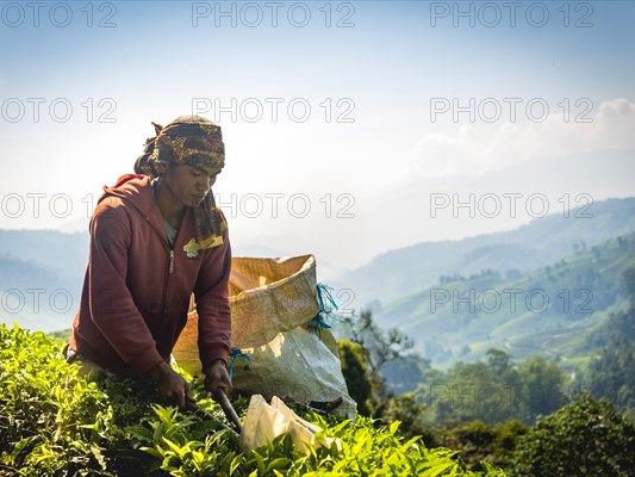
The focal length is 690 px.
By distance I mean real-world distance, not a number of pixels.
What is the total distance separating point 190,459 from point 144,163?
1611 mm

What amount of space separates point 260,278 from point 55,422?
233 centimetres

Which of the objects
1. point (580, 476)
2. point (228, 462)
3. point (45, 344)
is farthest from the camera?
point (580, 476)

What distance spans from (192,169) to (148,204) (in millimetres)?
258

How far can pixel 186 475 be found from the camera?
224 centimetres

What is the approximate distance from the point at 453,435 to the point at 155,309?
15.0 metres

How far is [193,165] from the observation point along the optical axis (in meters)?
3.17

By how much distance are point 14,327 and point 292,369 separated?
165 cm

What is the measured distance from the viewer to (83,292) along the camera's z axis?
3201 mm

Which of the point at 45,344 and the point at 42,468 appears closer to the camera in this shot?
the point at 42,468

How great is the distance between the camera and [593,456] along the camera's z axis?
282 inches

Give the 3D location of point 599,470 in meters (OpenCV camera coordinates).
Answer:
(2.88, 2.37, 7.06)

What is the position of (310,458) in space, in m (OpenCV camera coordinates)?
(-0.02, 0.73, 2.27)

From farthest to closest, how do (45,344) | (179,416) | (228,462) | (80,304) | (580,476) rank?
(580,476)
(45,344)
(80,304)
(179,416)
(228,462)

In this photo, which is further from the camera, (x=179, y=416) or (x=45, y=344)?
(x=45, y=344)

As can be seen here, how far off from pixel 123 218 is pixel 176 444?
1.09 m

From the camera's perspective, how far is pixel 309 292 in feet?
13.8

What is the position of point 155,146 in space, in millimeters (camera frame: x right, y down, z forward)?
(-784, -447, 3314)

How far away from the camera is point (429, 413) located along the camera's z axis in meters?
78.5

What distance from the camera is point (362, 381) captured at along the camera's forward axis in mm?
15640

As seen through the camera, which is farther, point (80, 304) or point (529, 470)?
point (529, 470)

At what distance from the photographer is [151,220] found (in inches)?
125

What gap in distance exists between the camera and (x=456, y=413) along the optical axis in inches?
2795
